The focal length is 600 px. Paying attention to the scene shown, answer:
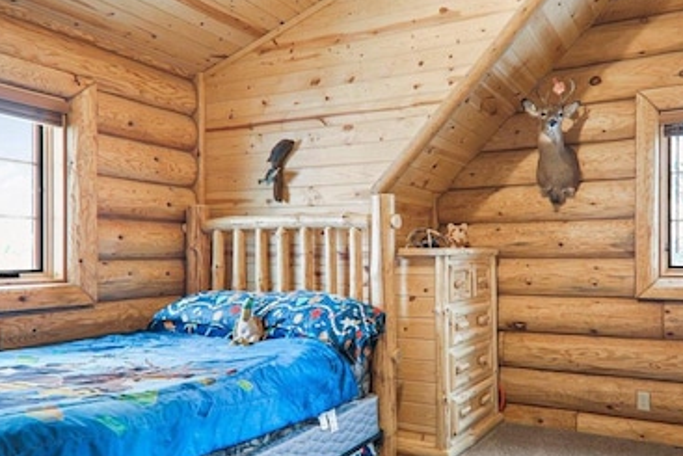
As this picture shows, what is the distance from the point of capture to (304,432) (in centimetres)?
256

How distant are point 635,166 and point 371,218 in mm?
1583

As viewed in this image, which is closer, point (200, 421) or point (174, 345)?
point (200, 421)

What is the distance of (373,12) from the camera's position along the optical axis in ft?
10.8

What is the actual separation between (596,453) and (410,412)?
1041mm

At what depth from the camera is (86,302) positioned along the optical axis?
11.0ft

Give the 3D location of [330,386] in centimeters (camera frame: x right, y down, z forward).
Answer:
(-4, 72, 272)

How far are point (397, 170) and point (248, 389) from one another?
1513 mm

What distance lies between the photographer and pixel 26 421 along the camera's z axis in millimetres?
1689

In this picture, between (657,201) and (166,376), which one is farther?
(657,201)

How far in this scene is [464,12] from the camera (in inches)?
117

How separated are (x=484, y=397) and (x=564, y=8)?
228 cm

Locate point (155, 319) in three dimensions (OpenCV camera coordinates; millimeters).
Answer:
(-1033, 520, 3499)

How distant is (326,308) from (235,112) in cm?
153

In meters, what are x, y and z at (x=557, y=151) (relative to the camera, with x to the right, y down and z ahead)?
(1.30, -0.46, 3.47)

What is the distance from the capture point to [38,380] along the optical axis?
2259 mm

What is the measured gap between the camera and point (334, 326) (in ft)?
9.63

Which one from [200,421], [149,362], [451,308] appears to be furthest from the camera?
[451,308]

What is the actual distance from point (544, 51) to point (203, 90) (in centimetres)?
215

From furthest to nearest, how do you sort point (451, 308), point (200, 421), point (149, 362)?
1. point (451, 308)
2. point (149, 362)
3. point (200, 421)

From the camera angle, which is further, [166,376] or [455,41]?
[455,41]

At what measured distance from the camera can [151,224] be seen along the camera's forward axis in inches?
148

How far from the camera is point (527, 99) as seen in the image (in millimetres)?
3619
